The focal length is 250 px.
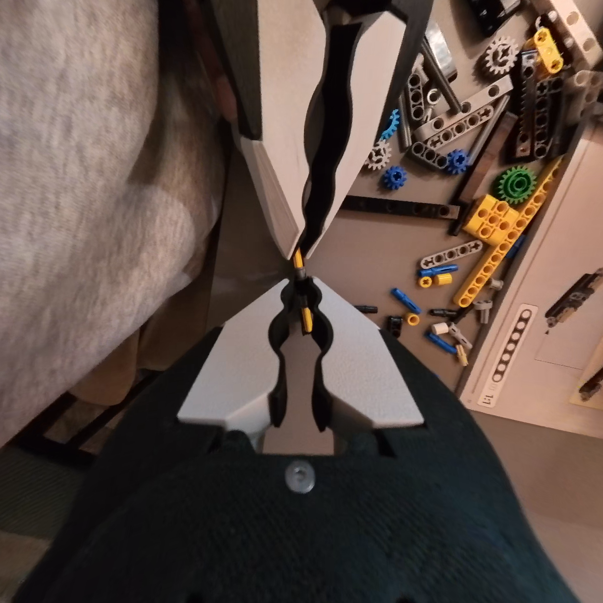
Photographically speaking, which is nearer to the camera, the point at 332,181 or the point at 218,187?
the point at 332,181

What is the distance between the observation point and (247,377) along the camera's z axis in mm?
75

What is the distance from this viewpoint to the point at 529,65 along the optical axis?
0.450 feet

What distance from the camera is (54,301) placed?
0.096 m

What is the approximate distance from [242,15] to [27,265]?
0.096m

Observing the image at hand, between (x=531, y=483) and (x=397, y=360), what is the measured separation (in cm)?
23.8

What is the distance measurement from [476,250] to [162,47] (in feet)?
0.653

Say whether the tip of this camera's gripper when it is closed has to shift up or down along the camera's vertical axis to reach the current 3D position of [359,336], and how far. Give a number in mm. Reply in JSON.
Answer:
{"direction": "down", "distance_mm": 27}

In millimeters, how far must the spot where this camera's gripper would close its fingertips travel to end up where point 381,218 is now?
67

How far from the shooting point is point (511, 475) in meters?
0.205

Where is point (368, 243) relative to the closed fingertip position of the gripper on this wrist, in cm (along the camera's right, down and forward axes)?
(4.5, -2.4, 1.7)

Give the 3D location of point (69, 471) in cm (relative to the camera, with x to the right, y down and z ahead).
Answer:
(-19.1, 13.9, 20.8)

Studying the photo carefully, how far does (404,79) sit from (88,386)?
0.983 feet

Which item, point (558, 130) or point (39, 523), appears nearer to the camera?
point (558, 130)

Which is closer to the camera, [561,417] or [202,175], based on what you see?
[202,175]

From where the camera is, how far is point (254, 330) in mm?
93

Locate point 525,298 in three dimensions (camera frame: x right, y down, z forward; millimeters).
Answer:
(149, -2, 168)

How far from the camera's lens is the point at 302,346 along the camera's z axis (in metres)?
0.187

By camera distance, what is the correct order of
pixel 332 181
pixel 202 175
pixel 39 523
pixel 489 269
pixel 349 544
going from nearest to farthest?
pixel 349 544, pixel 332 181, pixel 202 175, pixel 489 269, pixel 39 523

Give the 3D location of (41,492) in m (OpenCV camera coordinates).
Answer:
(-0.217, 0.159, 0.211)

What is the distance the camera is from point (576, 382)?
0.181 m

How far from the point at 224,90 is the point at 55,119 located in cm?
6.0

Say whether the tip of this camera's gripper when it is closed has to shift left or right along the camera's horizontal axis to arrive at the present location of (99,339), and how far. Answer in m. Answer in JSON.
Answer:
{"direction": "left", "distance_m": 0.095}

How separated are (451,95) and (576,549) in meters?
0.372

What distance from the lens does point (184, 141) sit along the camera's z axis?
0.415 feet

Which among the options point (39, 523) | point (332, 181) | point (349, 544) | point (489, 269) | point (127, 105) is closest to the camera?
point (349, 544)

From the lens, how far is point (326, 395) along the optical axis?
0.071 m
